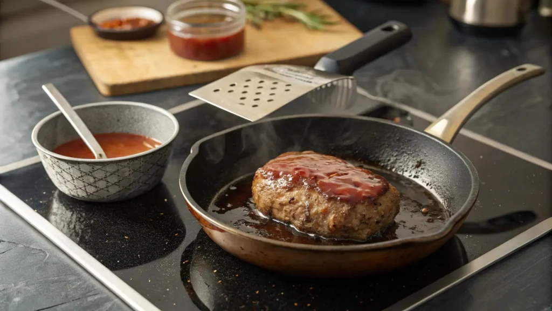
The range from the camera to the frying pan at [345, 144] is 91.7 cm.
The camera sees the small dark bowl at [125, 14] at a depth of 124.4 cm.
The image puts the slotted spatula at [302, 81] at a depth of 91.8 cm.
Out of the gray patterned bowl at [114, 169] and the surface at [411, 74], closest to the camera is the gray patterned bowl at [114, 169].
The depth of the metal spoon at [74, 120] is 87.4 cm.
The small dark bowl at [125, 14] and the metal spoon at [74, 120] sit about 40.0 cm from each other.
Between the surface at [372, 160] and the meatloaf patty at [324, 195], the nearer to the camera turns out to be the meatloaf patty at [324, 195].
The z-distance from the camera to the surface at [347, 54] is 97.4 cm.
